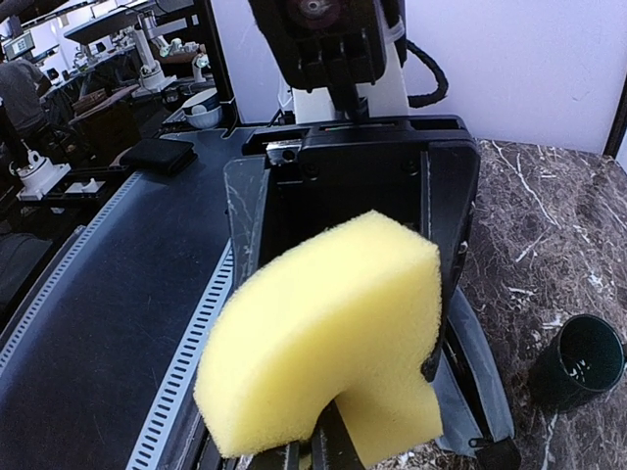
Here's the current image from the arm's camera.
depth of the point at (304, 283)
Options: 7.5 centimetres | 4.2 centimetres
7.5 centimetres
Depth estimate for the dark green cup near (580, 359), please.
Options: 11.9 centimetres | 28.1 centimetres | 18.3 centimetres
28.1 centimetres
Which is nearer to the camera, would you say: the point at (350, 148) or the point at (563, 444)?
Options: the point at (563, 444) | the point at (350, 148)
the point at (350, 148)
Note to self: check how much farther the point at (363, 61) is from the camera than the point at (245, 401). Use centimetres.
3.3 centimetres
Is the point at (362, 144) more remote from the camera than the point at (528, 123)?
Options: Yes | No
No
